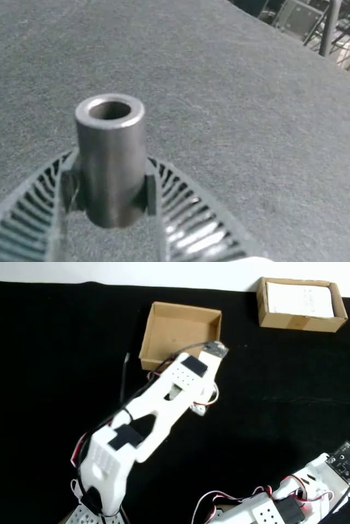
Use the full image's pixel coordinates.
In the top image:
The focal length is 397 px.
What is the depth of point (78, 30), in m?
0.337
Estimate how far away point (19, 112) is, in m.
0.262
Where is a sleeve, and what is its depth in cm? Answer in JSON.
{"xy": [108, 146], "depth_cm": 10.4}
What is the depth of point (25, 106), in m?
0.267
